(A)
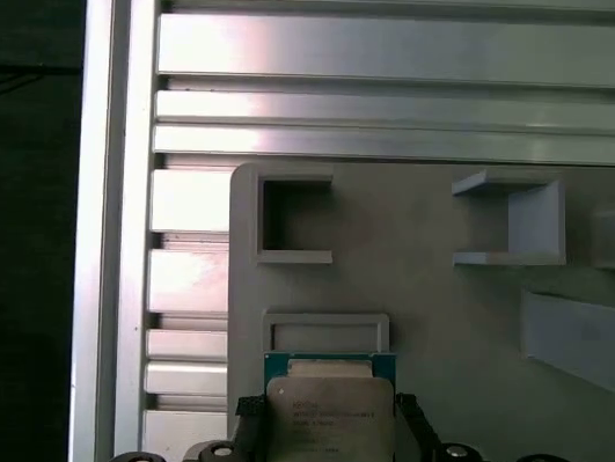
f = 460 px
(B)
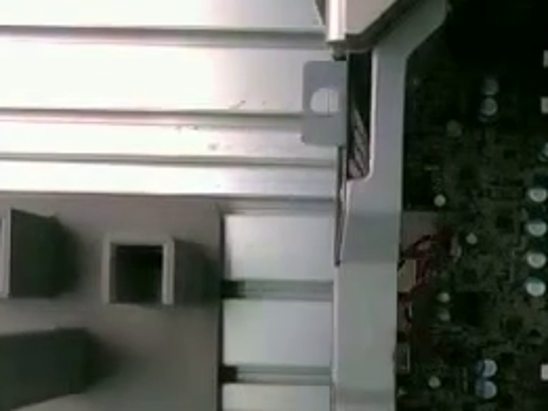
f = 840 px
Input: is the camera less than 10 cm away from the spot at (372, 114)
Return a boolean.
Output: False
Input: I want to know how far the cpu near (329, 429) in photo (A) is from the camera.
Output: 15.0 cm.
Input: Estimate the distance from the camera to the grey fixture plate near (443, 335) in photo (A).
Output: 22.0 cm.
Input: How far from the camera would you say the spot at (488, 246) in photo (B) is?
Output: 36.0 cm.
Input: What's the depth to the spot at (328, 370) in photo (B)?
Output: 38.8 cm.
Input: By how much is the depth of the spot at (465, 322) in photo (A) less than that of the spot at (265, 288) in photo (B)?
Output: 17.8 cm.
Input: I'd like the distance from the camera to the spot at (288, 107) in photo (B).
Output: 40.4 cm.
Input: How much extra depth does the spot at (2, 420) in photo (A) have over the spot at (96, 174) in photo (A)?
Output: 81.4 cm.
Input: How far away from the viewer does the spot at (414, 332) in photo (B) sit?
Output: 35.3 cm.
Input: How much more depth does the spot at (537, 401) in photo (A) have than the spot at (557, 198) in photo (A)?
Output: 3.7 cm.
